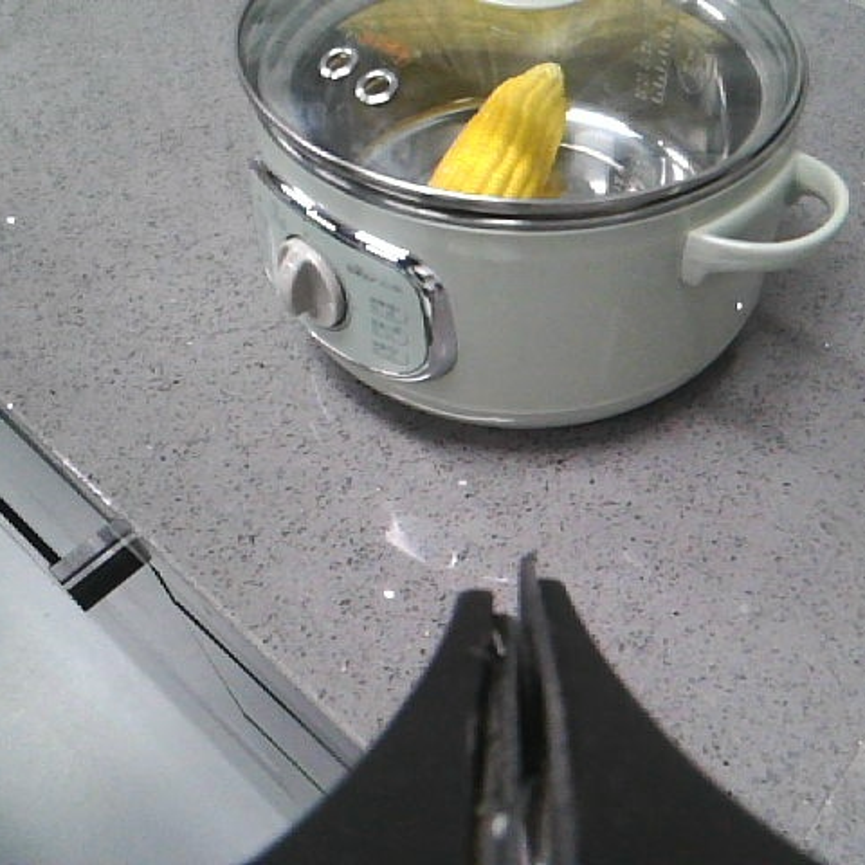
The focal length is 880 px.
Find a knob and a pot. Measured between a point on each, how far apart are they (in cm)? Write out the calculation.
Knob: at (309, 287), depth ≈ 36.2 cm
Pot: at (564, 307), depth ≈ 34.0 cm
Difference in the image plane ≈ 10.3 cm
Depth difference = 36.2 − 34.0 = 2.2 cm
Distance = √(difference in the image plane² + depth difference²) = √(10.3² + 2.2²) = 10.5 cm
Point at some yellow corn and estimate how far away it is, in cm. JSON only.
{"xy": [500, 154], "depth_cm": 40.9}
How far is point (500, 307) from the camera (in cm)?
33.9
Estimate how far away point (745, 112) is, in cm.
38.9
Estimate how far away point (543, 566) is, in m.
0.379
